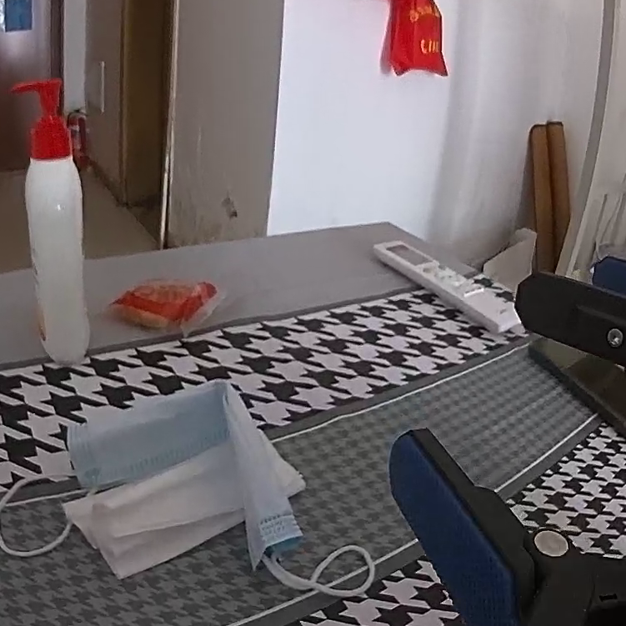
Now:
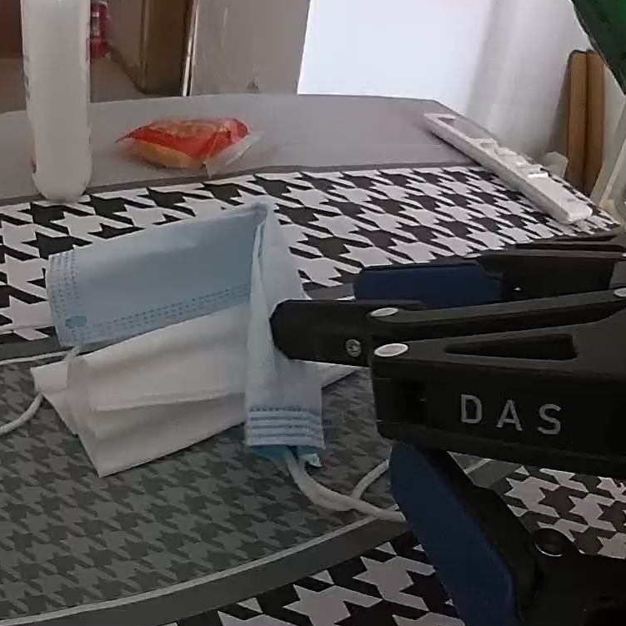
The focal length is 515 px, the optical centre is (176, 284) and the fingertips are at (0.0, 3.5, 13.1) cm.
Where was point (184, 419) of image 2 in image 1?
[172, 535]
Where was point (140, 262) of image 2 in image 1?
[135, 431]
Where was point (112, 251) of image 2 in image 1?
[113, 423]
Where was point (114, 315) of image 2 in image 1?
[120, 465]
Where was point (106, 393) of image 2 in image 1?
[122, 524]
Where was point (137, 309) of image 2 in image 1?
[137, 460]
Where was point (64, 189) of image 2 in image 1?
[69, 354]
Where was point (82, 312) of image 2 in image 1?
[96, 466]
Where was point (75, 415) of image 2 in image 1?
[97, 538]
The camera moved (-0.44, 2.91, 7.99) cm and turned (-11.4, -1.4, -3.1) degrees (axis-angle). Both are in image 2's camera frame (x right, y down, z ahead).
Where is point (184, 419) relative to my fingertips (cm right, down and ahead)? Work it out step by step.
Match in image 1: (172, 535)
Lens distortion: too large to triangulate
Depth: about 17.0 cm
Right of the camera = (x - centre x) * depth / focal length = (184 - 176) * 17.0 / 515 = 0.3 cm
Down from the camera = (y - centre y) * depth / focal length = (419 - 284) * 17.0 / 515 = 4.5 cm
From the fingertips = (right, down, depth) - fingertips = (0.3, 4.5, 17.0) - (0.0, 3.5, 13.1) = (0.3, 1.0, 3.9) cm
Between the fingers? no
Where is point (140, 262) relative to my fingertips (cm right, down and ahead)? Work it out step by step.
Match in image 1: (135, 431)
Lens distortion: too large to triangulate
Depth: about 18.3 cm
Right of the camera = (x - centre x) * depth / focal length = (140 - 176) * 18.3 / 515 = -1.3 cm
Down from the camera = (y - centre y) * depth / focal length = (262 - 284) * 18.3 / 515 = -0.8 cm
From the fingertips = (right, down, depth) - fingertips = (-1.3, -0.8, 18.3) - (0.0, 3.5, 13.1) = (-1.3, -4.3, 5.2) cm
Between the fingers? no
